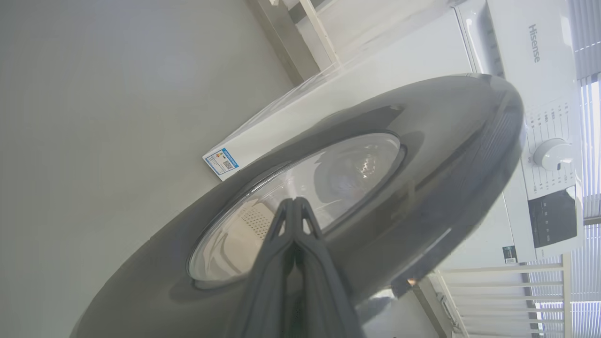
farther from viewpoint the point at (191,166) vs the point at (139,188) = point at (191,166)
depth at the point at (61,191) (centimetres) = 43.6
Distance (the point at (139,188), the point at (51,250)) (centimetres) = 19.8
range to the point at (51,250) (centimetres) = 39.9
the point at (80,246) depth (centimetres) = 43.6
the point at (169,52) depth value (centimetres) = 73.3
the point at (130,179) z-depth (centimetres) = 54.4
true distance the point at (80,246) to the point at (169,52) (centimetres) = 61.0
